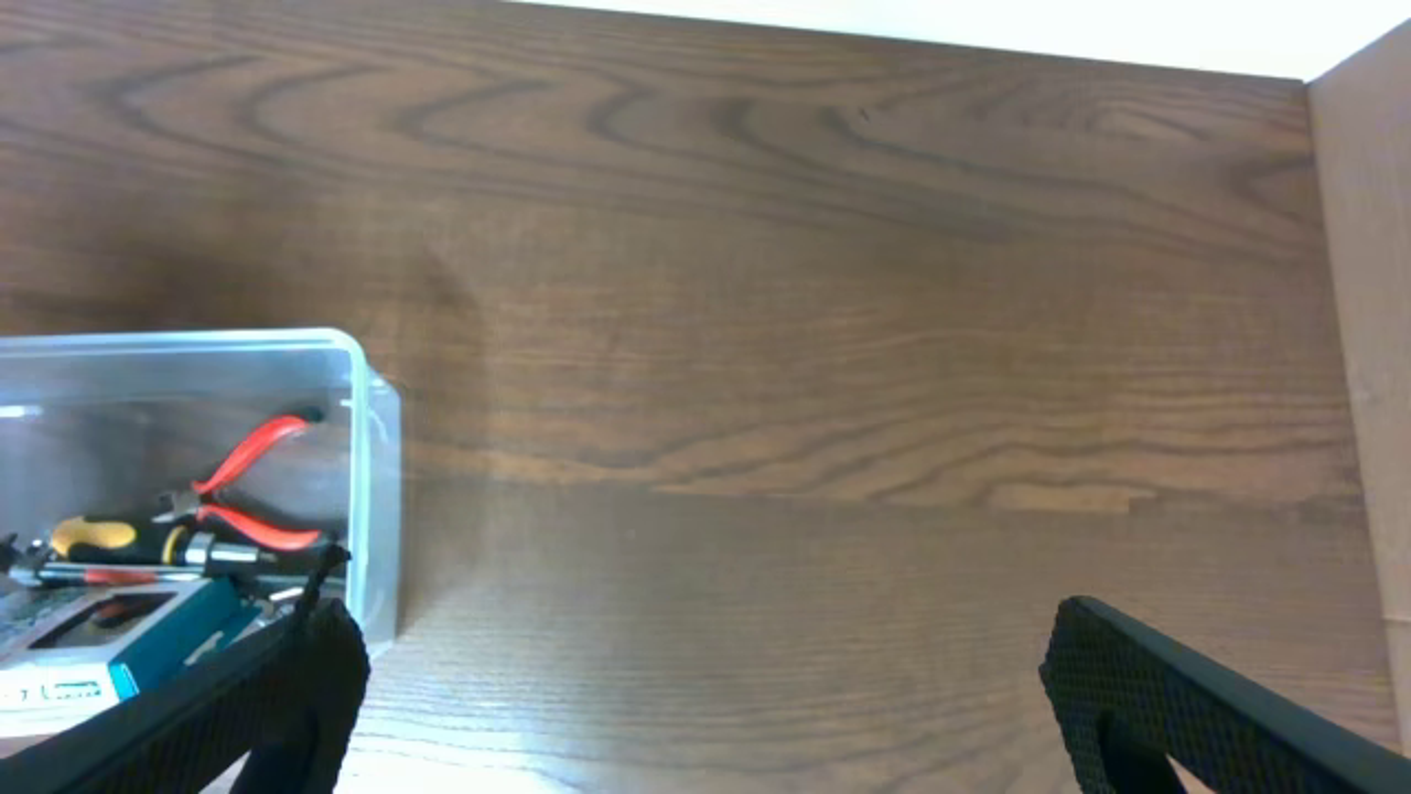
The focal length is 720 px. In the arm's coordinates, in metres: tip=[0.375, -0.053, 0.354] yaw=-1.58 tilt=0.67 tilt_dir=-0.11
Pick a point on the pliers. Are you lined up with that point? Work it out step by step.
Pliers: pixel (192, 499)
Spot straight below the gripper: (654, 586)
Gap right in the picture ≈ -0.278 m
Gap up in the picture ≈ 0.049 m
Picture right, in the arm's axes = (cos(yaw), sin(yaw)) = (cos(-1.58), sin(-1.58)) = (-0.009, -1.000)
Picture up, in the arm's axes = (-sin(yaw), cos(yaw)) = (1.000, -0.009)
Move = gap right × picture right + gap up × picture up = -0.278 × (-0.009, -1.000) + 0.049 × (1.000, -0.009) = (0.052, 0.278) m
Goal = tip + move = (0.375, -0.053) + (0.052, 0.278) = (0.427, 0.225) m
Length of the move = √(0.052² + 0.278²) = 0.283 m
Lined up (within 0.02 m)? 0.283 ≥ 0.02, so no
